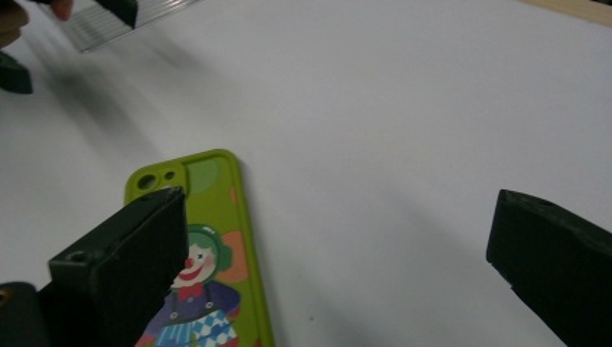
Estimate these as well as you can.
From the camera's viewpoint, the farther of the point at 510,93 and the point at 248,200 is the point at 510,93.
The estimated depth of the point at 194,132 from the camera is 9.8 inches.
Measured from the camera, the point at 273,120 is 9.8 inches away.
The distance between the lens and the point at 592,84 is 9.8 inches.
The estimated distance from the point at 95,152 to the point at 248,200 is 5.4 inches.
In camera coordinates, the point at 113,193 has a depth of 8.7 inches.
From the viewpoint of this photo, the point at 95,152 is 9.6 inches away.
